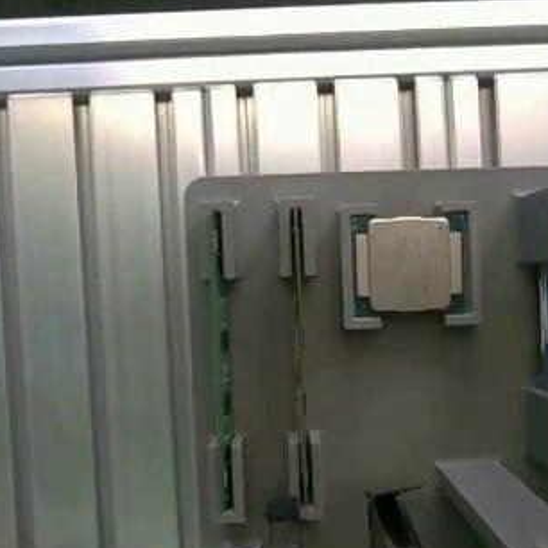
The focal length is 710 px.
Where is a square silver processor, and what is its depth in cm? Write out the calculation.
Position in the image: (407, 267)
Edges: (357, 265), (459, 265)
Size in the image = 459 − 357 = 102 px
Actual size ≈ 4.8 cm
Distance from the camera = focal length × actual size / size in the image = 710 × 4.8 / 102 = 33.4 cm
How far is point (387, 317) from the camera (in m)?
0.34
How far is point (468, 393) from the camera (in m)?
0.34
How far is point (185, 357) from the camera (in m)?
0.34
